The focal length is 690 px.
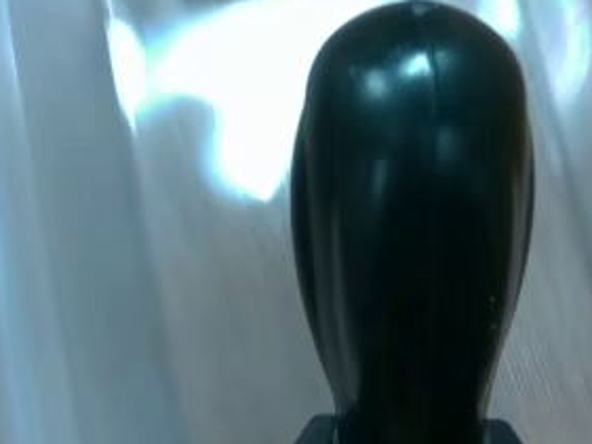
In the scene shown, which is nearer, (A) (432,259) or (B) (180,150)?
(A) (432,259)

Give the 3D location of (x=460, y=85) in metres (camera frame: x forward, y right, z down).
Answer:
(0.062, 0.016, -0.013)

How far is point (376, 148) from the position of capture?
0.06 m

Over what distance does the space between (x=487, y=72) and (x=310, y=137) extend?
0.76 inches

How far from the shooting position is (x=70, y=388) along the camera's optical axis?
251 mm

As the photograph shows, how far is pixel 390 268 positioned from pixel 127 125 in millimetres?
215

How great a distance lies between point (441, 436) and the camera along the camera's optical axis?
0.07 m

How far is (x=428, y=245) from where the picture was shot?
0.211 ft

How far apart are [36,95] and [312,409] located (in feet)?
0.50

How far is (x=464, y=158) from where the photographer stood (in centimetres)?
6.2

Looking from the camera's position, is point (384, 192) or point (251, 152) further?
point (251, 152)

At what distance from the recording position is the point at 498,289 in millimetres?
69

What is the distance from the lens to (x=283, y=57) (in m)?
0.27

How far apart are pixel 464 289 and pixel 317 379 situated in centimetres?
18.8

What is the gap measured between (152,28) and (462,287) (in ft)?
0.76

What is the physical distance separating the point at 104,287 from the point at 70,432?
0.163ft

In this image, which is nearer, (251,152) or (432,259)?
(432,259)

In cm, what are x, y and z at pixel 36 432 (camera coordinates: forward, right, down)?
(24.9, -8.5, 7.1)

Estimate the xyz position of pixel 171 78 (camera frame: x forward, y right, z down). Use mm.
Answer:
(268, -45, -55)

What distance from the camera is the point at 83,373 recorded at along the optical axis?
0.25 metres

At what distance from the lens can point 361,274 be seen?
0.223 ft
